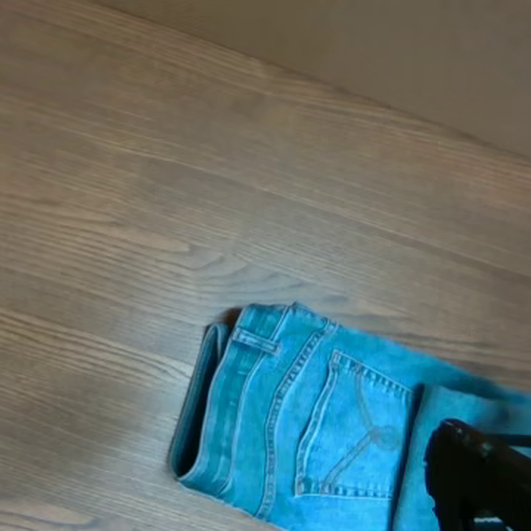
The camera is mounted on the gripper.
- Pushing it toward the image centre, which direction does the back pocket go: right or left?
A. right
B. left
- B. left
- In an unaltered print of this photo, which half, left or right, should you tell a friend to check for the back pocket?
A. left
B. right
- B. right
